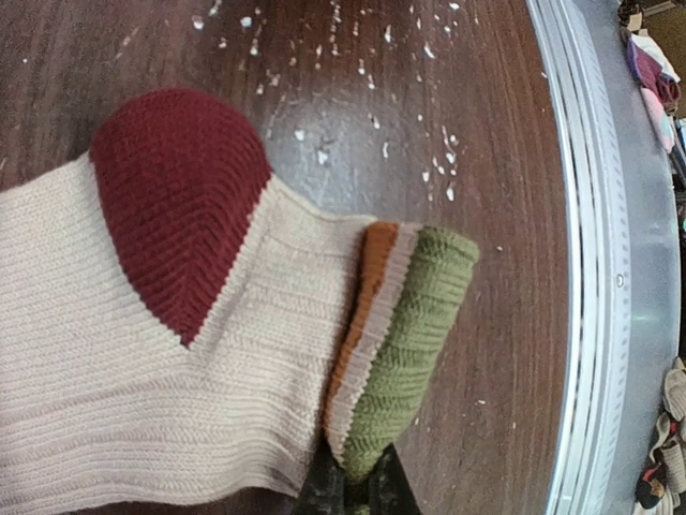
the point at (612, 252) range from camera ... 0.22 m
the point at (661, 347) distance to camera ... 0.35 m
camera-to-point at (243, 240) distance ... 0.08 m
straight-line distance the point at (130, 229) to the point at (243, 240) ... 0.03 m
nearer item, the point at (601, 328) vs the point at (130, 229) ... the point at (130, 229)
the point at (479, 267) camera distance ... 0.14 m
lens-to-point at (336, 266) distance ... 0.09 m
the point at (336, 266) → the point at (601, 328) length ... 0.22 m
